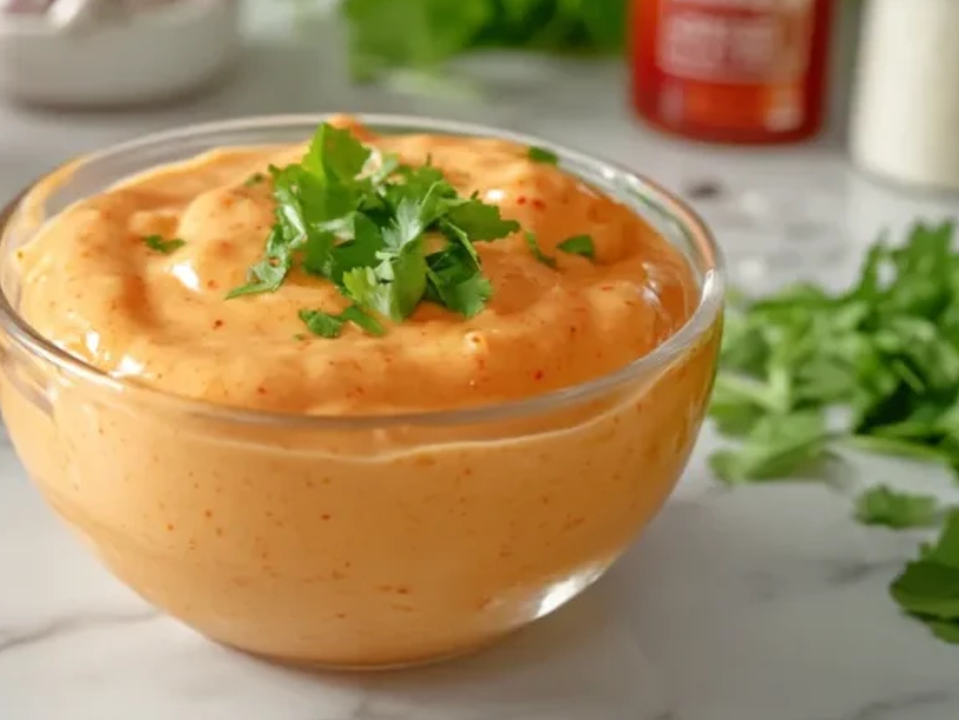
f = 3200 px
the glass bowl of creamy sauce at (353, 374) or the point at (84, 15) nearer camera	glass bowl of creamy sauce at (353, 374)
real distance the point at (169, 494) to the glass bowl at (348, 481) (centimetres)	4
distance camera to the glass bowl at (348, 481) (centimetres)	59
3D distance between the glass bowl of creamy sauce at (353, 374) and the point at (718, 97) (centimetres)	26
